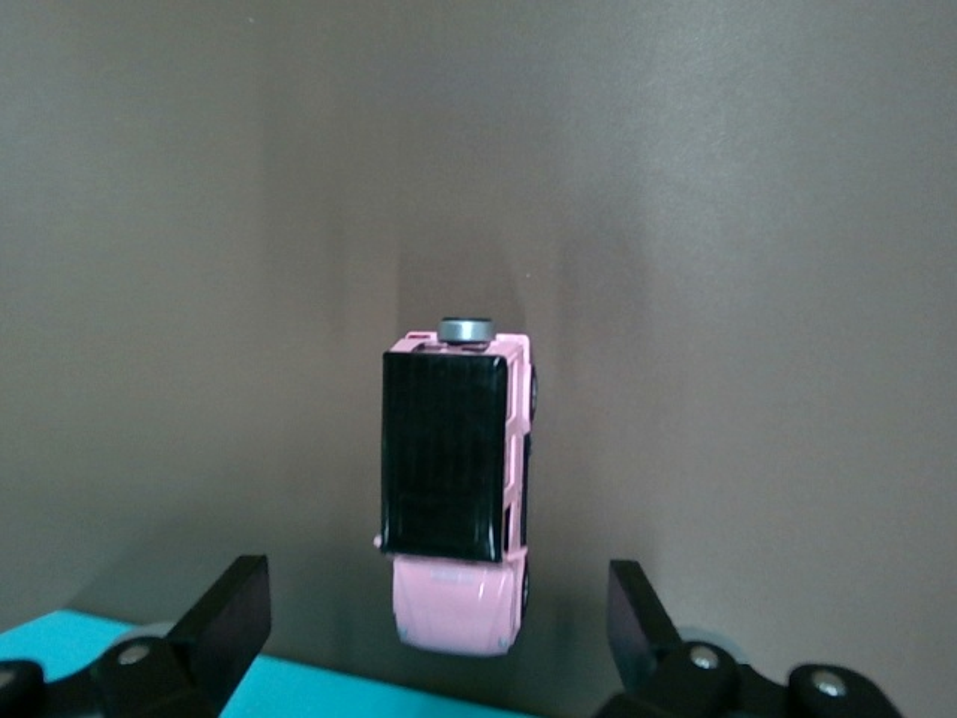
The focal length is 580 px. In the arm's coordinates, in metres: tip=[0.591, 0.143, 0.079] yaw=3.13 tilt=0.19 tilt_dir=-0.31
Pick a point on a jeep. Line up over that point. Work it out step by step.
Jeep: pixel (452, 501)
Going straight down, the gripper lands at: (462, 540)
Error right in the picture ≈ -0.003 m
Error up in the picture ≈ 0.013 m
Picture right, in the arm's axes = (cos(yaw), sin(yaw)) = (cos(3.13), sin(3.13)) = (-1.000, 0.012)
Picture up, in the arm's axes = (-sin(yaw), cos(yaw)) = (-0.012, -1.000)
Move = error right * picture right + error up * picture up = -0.003 * (-1.000, 0.012) + 0.013 * (-0.012, -1.000) = (0.003, -0.013) m
New position = tip + move = (0.591, 0.143) + (0.003, -0.013) = (0.594, 0.130) m
Distance to move = sqrt(0.003^2 + (-0.013)^2) = 0.013 m
Lined up to begin with (within 0.02 m)? 0.013 < 0.02, so yes
